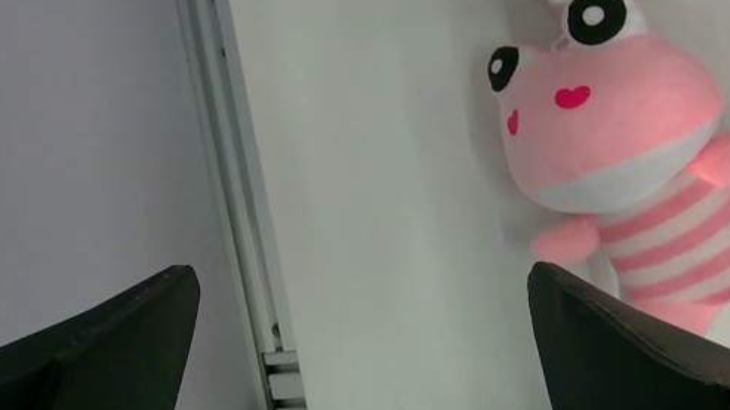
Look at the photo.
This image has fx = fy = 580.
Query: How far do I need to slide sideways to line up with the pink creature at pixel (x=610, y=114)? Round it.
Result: 12 centimeters right
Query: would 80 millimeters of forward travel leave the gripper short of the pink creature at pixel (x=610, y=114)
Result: yes
